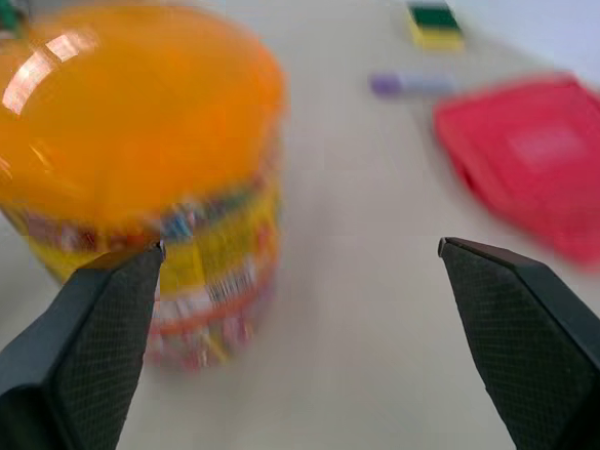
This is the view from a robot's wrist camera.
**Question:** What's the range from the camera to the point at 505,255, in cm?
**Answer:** About 8.2 centimetres.

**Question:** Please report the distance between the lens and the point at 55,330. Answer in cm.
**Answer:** Maybe 5.9 centimetres.

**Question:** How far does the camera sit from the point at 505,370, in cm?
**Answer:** Approximately 7.6 centimetres.

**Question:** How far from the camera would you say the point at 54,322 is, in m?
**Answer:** Approximately 0.061 metres.

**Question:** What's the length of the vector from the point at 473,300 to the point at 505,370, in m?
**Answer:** Around 0.017 metres.

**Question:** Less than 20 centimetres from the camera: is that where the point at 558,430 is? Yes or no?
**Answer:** Yes

